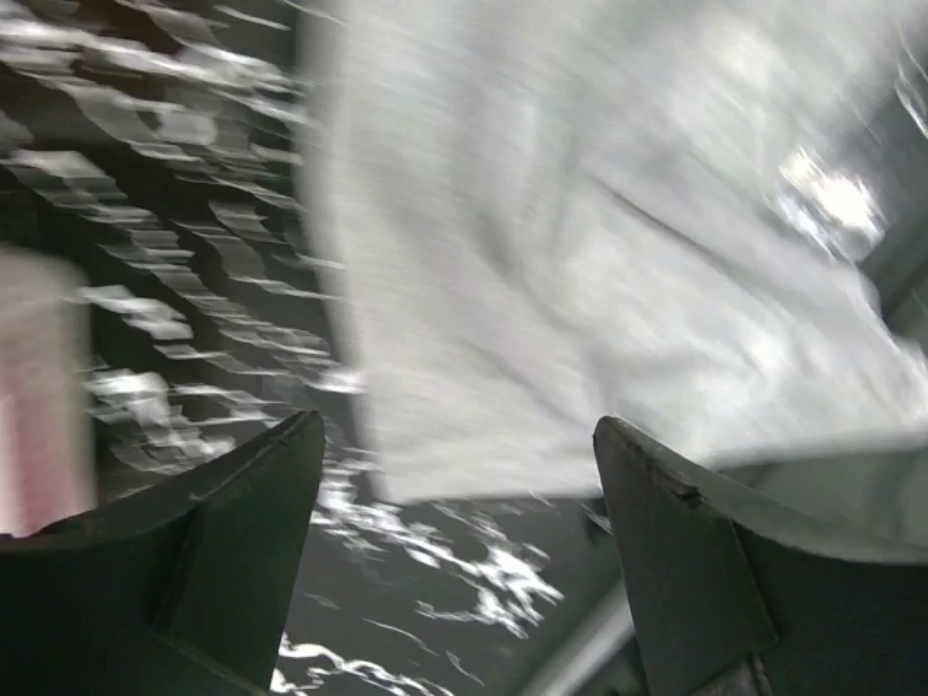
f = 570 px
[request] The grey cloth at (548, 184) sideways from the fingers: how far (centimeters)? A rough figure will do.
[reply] 4 cm right
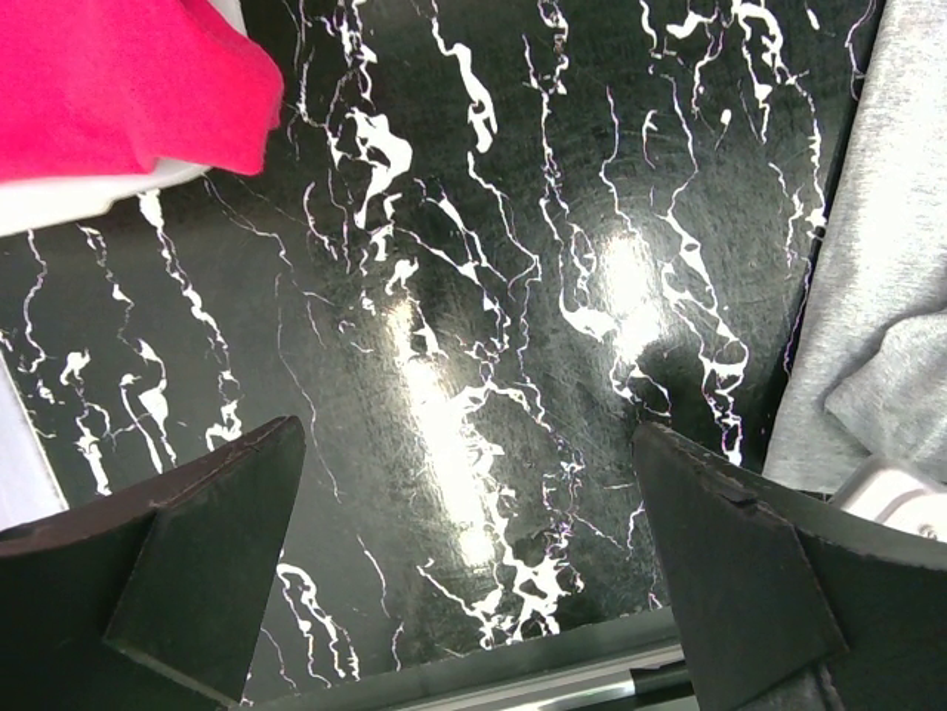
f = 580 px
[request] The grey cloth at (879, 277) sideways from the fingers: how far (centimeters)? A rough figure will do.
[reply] 21 cm right
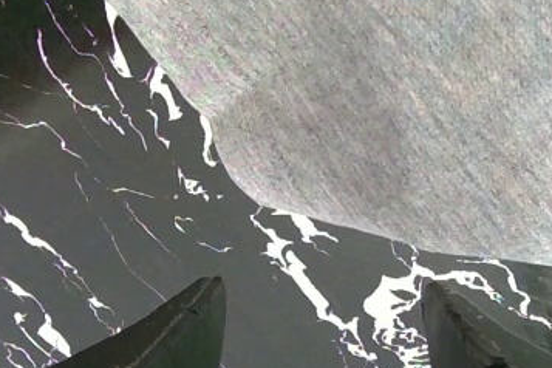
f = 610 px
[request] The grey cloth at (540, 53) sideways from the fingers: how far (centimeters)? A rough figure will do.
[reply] 5 cm right
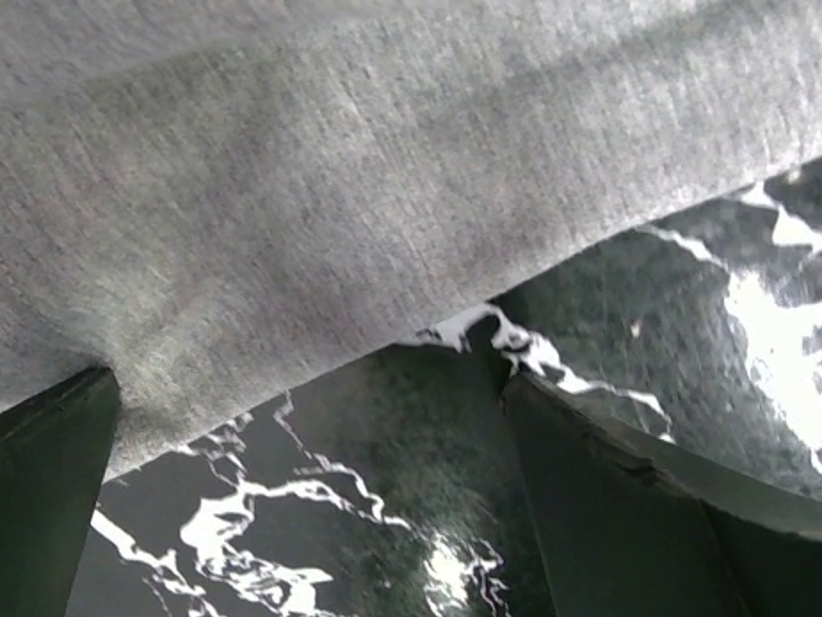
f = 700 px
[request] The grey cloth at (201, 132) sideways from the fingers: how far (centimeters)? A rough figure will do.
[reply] 2 cm left
